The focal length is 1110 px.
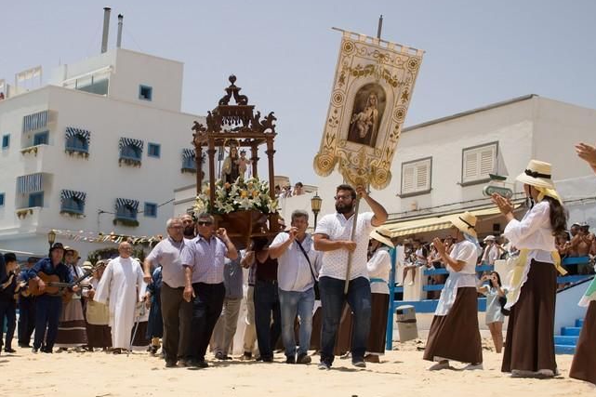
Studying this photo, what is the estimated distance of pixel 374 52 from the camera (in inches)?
548

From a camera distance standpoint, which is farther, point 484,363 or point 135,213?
point 135,213

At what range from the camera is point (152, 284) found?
1682 cm

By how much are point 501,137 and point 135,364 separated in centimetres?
2058

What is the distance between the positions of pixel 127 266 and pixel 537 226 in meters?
8.48

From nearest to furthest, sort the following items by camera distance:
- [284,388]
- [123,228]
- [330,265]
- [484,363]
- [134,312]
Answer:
[284,388], [330,265], [484,363], [134,312], [123,228]

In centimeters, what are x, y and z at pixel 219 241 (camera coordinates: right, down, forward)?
(-93, 51, 1325)

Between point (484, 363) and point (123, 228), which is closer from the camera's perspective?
point (484, 363)

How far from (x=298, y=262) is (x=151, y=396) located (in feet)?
12.4

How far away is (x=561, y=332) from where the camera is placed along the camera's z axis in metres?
18.0

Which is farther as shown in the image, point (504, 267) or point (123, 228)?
point (123, 228)

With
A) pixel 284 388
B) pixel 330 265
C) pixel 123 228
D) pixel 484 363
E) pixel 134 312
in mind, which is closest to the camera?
pixel 284 388

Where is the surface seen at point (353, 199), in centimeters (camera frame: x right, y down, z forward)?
(61, 1, 1215)

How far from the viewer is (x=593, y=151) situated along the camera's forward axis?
7898 mm

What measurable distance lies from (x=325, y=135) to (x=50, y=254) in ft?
19.9

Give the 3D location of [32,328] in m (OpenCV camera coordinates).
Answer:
(-4.90, 2.40, 20.36)

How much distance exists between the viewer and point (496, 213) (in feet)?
95.5

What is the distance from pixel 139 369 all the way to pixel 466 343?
374 centimetres

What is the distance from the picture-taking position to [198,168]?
1690 cm

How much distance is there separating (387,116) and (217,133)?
3172 millimetres

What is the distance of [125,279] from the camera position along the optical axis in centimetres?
1723

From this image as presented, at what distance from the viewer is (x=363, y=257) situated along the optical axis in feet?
38.8

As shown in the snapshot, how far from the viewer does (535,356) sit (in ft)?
34.3
